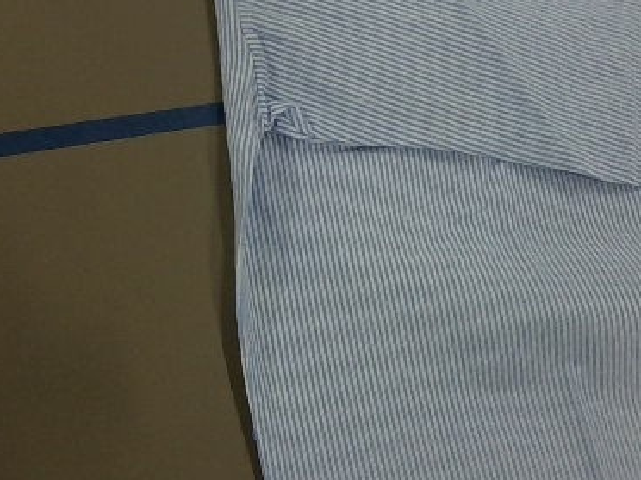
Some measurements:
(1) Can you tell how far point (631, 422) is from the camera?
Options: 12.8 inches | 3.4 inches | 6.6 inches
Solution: 12.8 inches
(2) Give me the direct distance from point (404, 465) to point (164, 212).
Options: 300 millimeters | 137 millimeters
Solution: 137 millimeters
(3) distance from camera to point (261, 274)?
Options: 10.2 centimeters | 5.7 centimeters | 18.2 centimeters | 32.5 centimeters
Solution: 32.5 centimeters
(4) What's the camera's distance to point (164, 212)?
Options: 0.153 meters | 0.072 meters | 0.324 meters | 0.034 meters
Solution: 0.324 meters
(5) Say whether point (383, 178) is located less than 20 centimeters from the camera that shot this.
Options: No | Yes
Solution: No
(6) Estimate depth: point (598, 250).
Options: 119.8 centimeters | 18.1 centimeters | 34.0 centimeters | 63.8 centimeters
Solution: 34.0 centimeters
